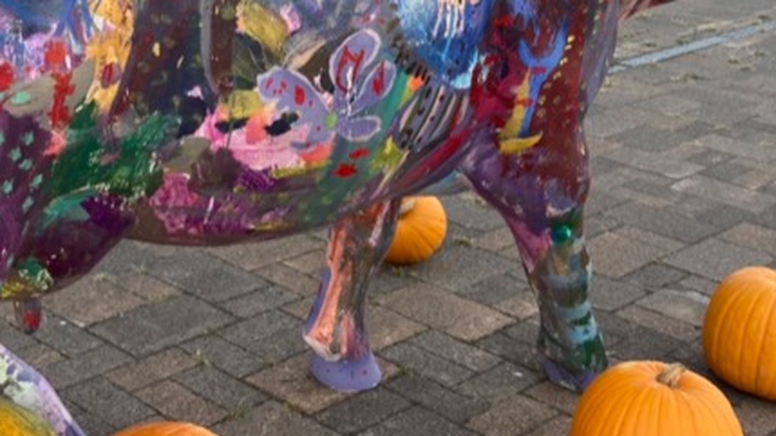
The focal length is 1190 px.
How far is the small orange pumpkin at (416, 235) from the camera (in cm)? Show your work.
Opposite edges: (432, 195), (409, 266)
True span ≈ 26.7 cm
Apparent span = √((432 - 409)² + (266 - 195)²) = 75 px
Depth = focal length · true span / apparent span = 1190 · 26.7 / 75 = 423.6 cm
